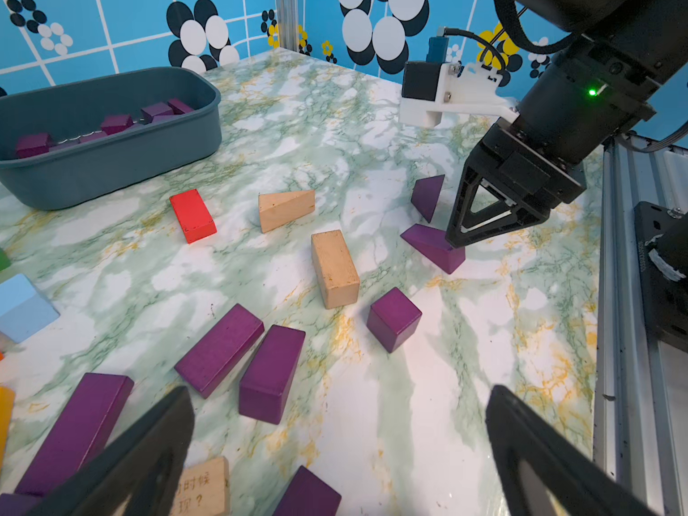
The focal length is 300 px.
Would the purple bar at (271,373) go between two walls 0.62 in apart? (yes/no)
no
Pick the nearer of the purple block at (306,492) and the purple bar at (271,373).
the purple block
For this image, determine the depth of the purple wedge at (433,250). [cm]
approx. 29.6 cm
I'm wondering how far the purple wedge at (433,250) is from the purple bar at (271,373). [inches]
approx. 7.2 in
